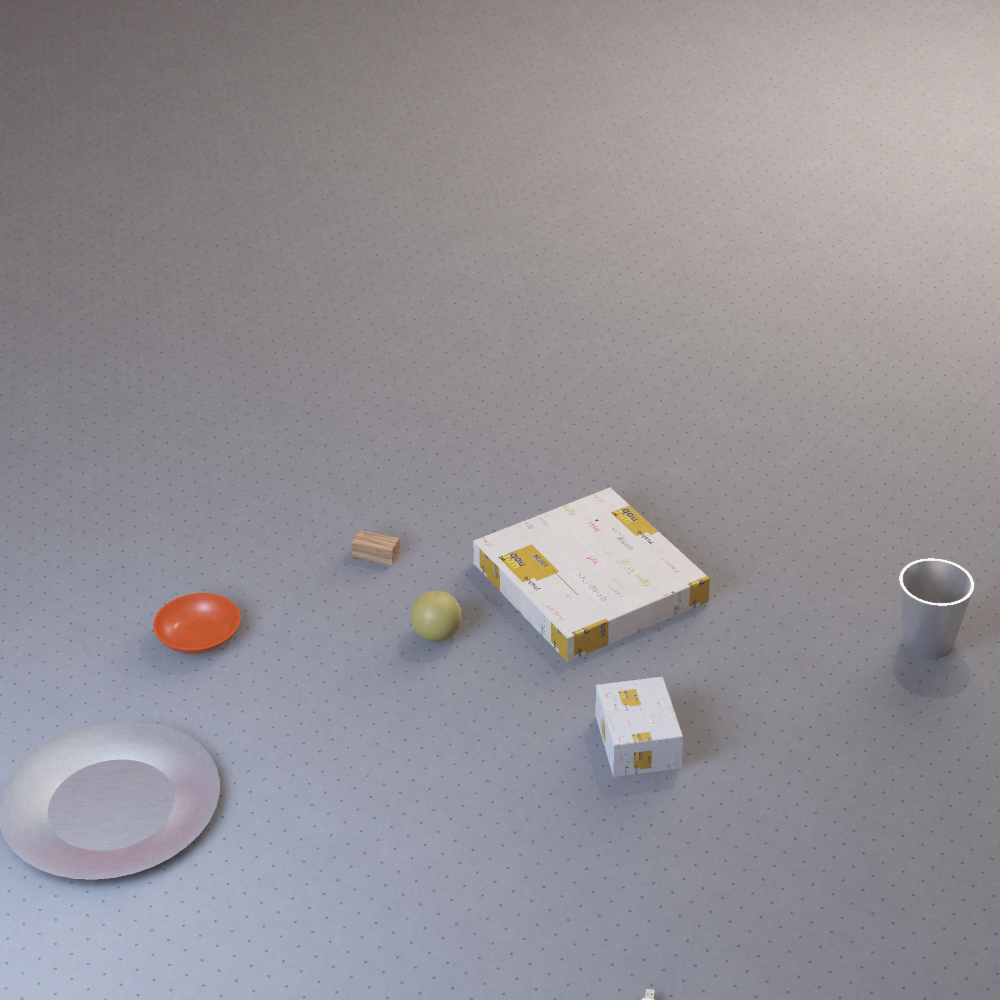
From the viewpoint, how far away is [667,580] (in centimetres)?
232.7

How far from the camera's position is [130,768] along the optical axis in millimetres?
2147

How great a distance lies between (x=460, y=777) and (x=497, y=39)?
1823mm

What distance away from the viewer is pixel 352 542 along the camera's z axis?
2.414 metres

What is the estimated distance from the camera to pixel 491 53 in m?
3.534

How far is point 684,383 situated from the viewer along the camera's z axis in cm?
271.1

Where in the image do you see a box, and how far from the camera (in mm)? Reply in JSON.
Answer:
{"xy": [590, 573], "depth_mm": 2340}

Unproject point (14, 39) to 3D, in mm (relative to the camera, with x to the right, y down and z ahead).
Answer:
(-869, -824, 3617)

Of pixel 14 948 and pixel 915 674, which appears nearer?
pixel 14 948

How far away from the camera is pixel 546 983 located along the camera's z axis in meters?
1.915

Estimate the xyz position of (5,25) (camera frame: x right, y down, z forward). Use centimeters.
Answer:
(-89.7, -86.1, 366.5)

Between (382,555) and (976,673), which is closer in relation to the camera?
(976,673)

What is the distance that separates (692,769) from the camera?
2.136 m

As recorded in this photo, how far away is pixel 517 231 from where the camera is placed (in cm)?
304.1

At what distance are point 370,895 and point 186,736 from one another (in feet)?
0.978

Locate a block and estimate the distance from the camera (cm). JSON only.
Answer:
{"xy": [375, 547], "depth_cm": 240.6}

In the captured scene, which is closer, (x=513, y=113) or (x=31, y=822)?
(x=31, y=822)

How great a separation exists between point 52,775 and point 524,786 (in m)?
0.499

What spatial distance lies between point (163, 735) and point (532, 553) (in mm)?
485
